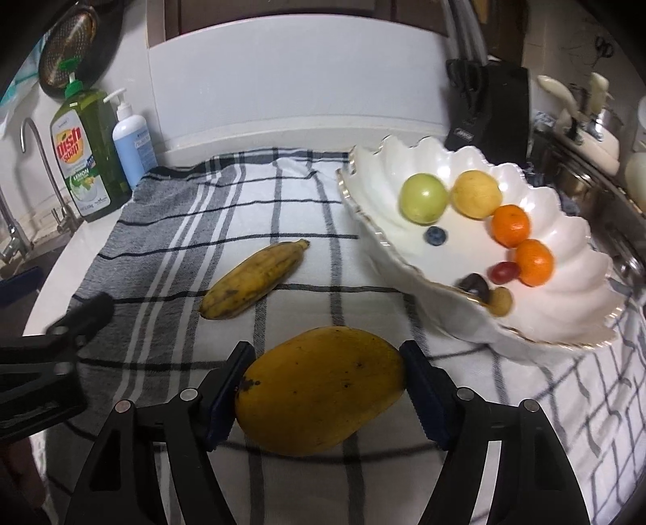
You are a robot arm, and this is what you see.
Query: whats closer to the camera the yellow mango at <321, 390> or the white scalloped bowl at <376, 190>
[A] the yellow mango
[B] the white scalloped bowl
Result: A
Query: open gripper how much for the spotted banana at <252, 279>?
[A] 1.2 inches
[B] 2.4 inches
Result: A
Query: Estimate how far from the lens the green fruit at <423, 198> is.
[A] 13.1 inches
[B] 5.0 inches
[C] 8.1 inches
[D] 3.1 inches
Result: C
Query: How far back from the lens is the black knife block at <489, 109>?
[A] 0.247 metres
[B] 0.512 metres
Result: A
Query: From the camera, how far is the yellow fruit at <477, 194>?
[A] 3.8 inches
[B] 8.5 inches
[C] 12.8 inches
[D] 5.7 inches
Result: B
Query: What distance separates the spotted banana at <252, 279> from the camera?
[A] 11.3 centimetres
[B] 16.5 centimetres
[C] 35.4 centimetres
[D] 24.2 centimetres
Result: B
